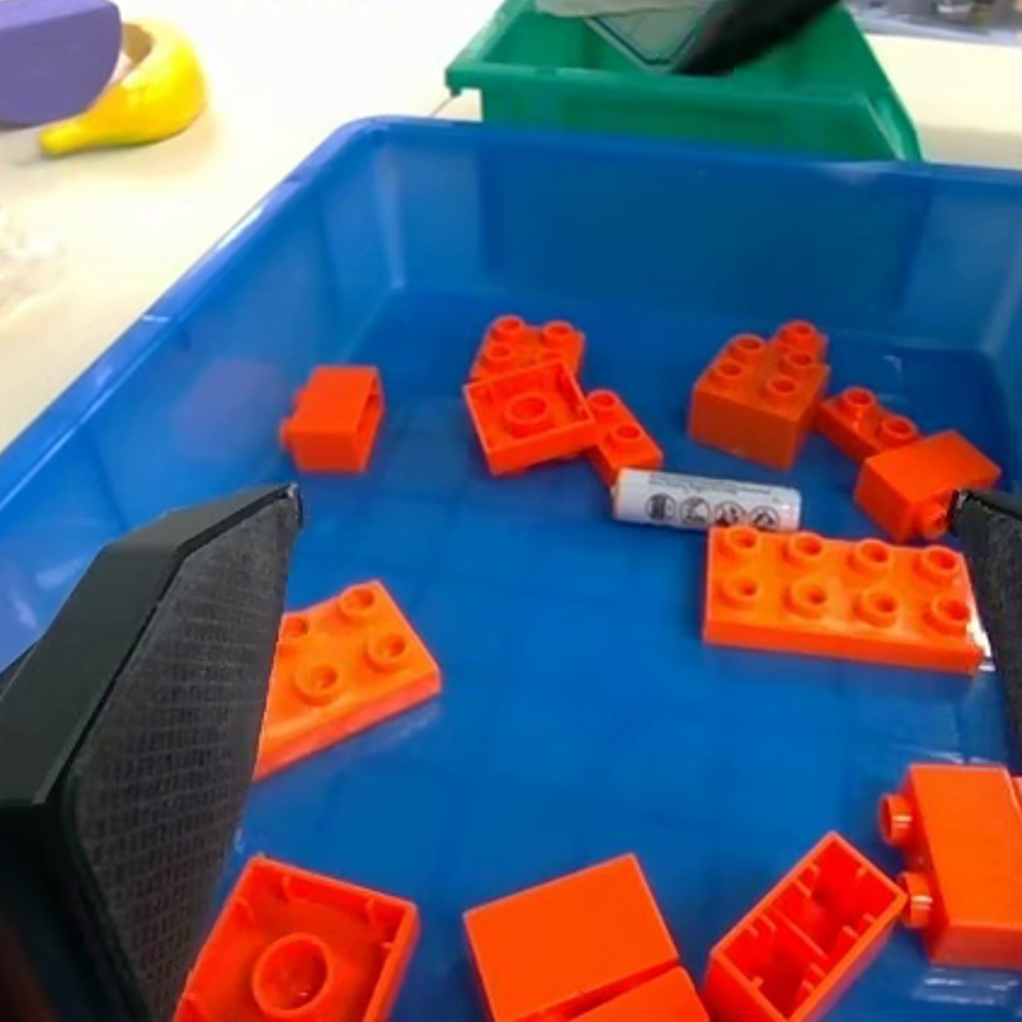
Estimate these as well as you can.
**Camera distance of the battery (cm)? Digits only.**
24.0

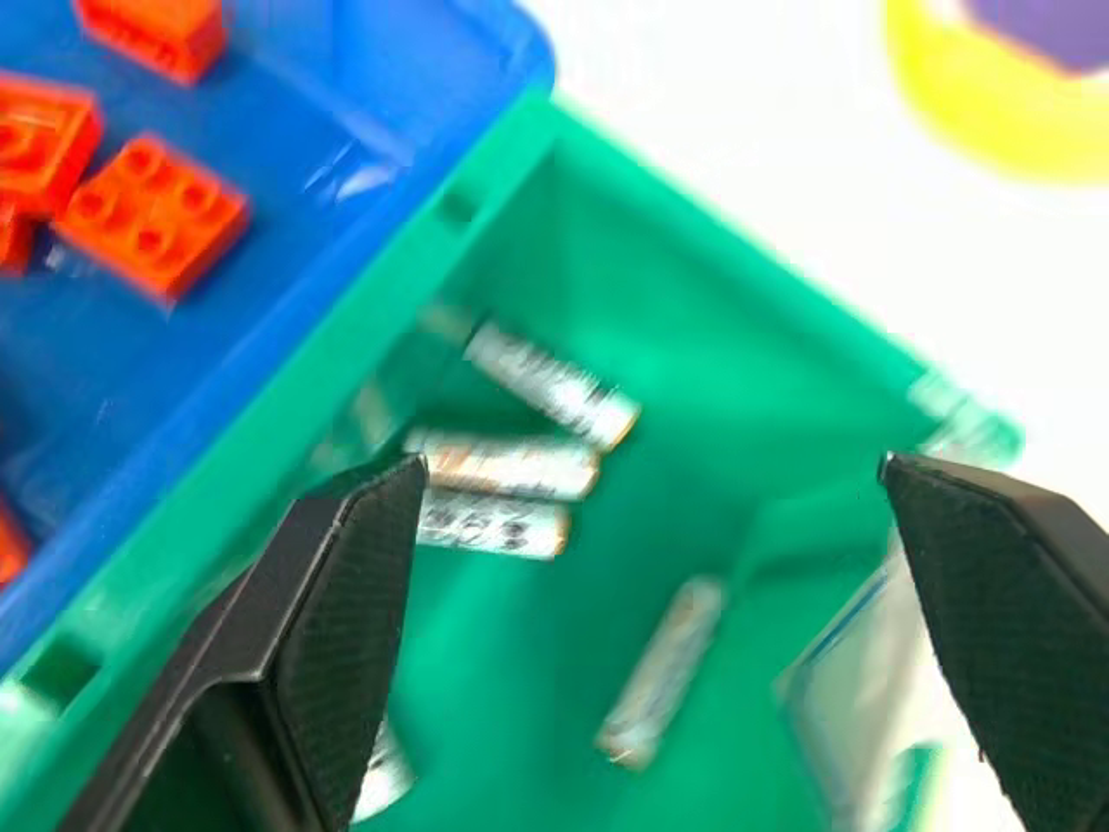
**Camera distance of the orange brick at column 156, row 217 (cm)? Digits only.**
16.7

